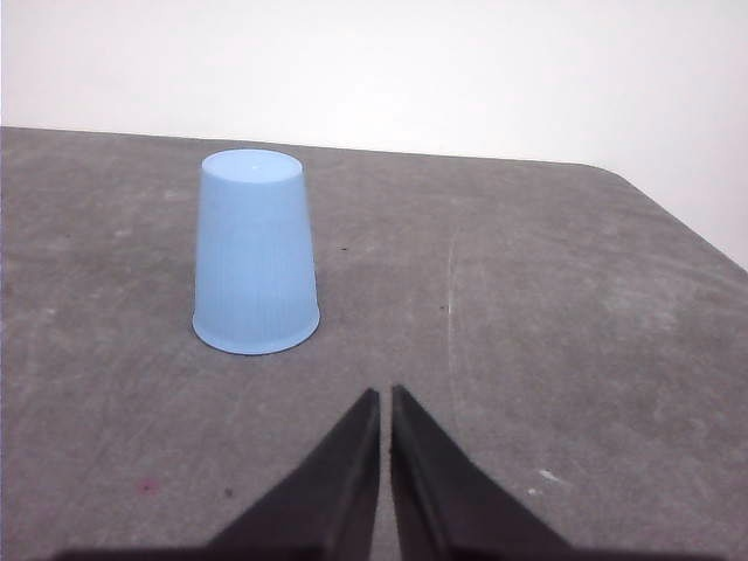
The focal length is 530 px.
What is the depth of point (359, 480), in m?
0.085
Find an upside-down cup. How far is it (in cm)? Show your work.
Location: (255, 250)
Endpoints: (256, 150), (256, 354)
Span in the image = 354 - 150 = 204 px
True span ≈ 12.5 cm
Distance from the camera = focal length · true span / span in the image = 530 · 12.5 / 204 = 32.5 cm
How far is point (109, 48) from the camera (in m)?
0.626
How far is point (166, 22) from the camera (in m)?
0.616
